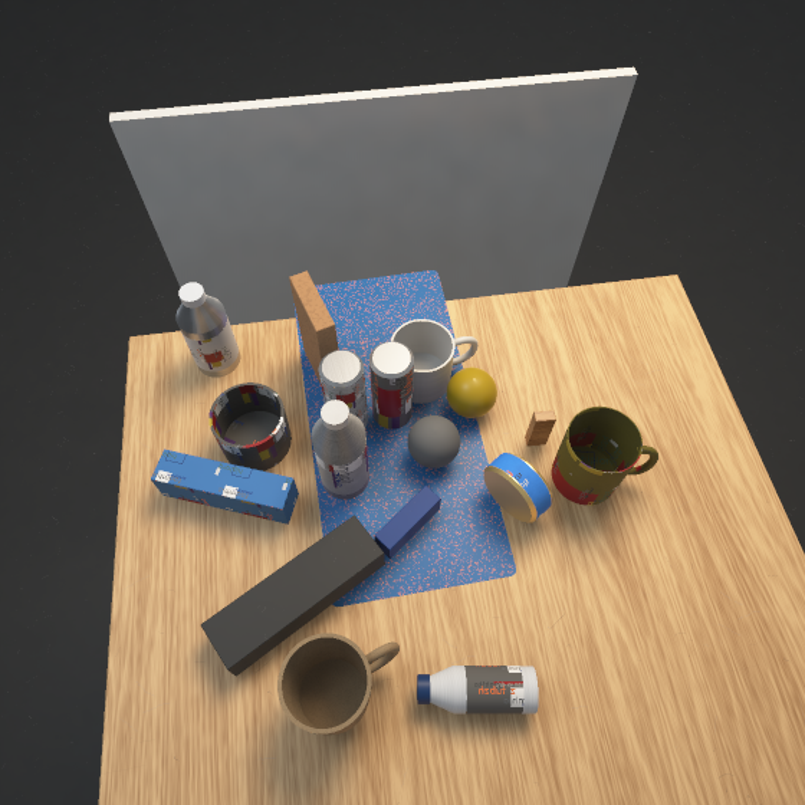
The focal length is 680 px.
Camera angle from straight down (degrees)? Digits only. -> 30
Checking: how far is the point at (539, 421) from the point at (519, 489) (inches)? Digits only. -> 4.0
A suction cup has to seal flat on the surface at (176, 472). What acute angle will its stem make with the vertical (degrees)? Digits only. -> 0
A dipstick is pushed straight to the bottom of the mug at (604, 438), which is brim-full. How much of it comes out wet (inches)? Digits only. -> 3.9
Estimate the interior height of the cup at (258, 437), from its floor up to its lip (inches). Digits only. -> 2.6
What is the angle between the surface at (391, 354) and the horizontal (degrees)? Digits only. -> 0
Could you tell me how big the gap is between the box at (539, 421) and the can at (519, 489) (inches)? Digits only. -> 2.1
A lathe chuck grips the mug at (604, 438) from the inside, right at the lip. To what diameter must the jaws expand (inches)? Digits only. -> 3.3
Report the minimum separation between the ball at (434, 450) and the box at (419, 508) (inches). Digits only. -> 1.1
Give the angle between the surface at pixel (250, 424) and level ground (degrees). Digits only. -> 0
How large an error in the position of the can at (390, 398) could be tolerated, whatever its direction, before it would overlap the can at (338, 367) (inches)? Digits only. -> 0.3
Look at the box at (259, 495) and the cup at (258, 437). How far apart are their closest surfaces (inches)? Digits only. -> 0.5
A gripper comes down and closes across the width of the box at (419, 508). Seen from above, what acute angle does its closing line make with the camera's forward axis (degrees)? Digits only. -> 46
